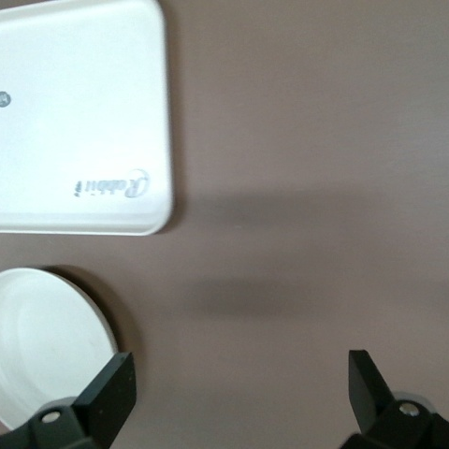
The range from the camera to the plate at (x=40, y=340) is 395 mm.
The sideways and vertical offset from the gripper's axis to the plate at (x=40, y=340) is 235 mm left and 93 mm down.
